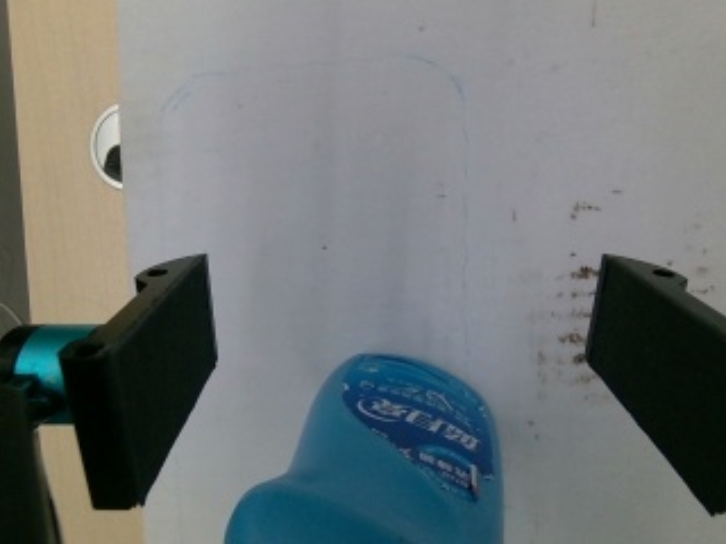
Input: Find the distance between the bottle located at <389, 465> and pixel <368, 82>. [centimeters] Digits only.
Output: 19.7
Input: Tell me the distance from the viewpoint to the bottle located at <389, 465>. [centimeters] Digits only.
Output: 16.3
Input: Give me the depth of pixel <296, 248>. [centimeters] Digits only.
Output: 28.3
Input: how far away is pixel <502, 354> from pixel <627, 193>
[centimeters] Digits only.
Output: 10.4
